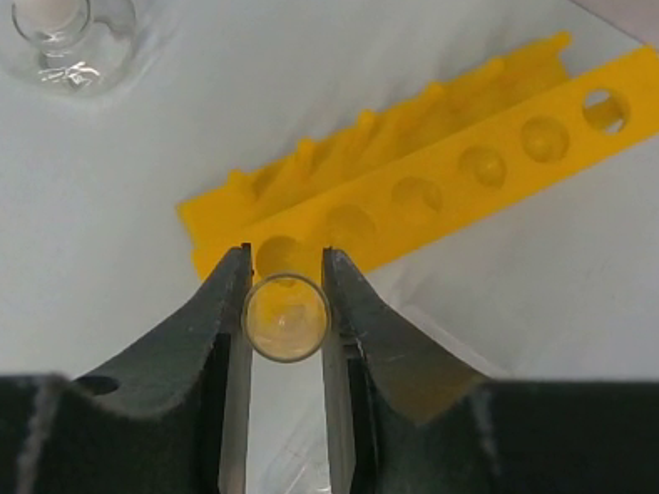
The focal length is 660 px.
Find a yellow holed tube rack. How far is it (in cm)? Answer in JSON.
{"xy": [490, 136], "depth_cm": 28.7}
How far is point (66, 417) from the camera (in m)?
0.04
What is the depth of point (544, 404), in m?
0.03
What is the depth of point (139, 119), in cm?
38.0
